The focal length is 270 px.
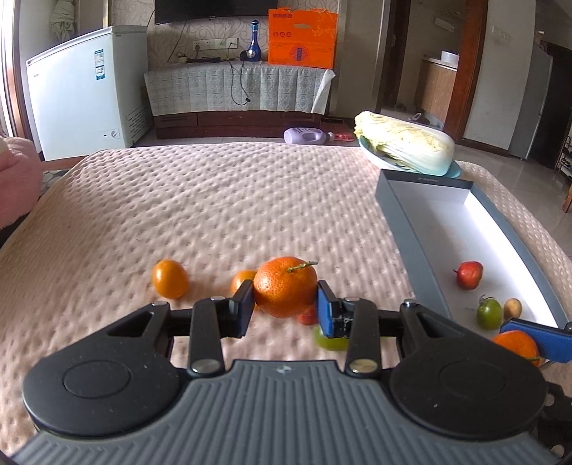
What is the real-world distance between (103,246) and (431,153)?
1.635ft

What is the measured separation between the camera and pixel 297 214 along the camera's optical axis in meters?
0.327

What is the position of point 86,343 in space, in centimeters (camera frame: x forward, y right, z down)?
(5.8, -6.0, 3.6)

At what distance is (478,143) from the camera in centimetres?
220.7

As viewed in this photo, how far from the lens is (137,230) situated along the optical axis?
283mm

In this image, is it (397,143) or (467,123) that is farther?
(467,123)

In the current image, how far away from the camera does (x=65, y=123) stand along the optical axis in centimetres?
127.8

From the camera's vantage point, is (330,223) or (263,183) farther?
(263,183)

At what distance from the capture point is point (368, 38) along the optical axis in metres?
1.626

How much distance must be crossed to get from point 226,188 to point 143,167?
6.80 inches

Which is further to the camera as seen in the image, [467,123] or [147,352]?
[467,123]

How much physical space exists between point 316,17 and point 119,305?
5.461 ft

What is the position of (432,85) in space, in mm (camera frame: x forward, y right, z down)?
(2609, 1812, -1706)

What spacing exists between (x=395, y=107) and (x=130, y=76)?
9.950ft

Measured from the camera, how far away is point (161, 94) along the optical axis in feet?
4.918

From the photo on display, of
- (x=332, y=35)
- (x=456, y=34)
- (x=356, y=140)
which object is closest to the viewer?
(x=332, y=35)

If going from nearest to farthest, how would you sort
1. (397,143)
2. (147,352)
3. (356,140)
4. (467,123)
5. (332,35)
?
(147,352), (397,143), (332,35), (356,140), (467,123)

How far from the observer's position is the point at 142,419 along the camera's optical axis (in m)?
0.039

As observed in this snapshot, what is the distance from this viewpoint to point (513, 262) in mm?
249

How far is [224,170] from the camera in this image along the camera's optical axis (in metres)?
0.405

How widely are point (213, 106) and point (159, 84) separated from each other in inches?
16.60

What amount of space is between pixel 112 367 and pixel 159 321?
0.031m

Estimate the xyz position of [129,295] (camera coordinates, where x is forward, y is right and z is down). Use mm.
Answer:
(213, -146, 67)
